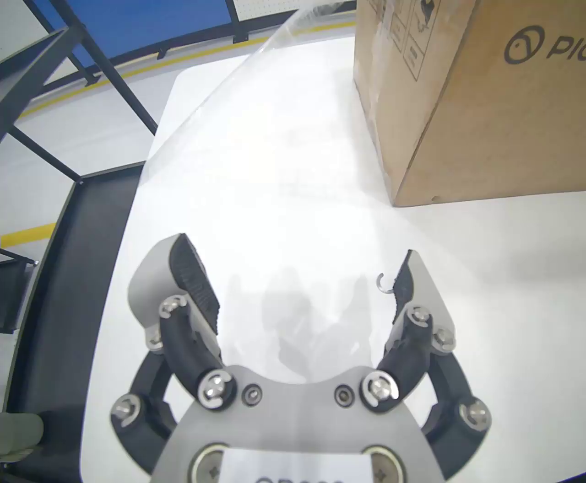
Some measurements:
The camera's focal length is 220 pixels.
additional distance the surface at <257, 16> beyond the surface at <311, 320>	152.6 cm
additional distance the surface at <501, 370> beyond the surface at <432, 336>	7.2 cm
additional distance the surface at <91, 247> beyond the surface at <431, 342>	45.7 cm
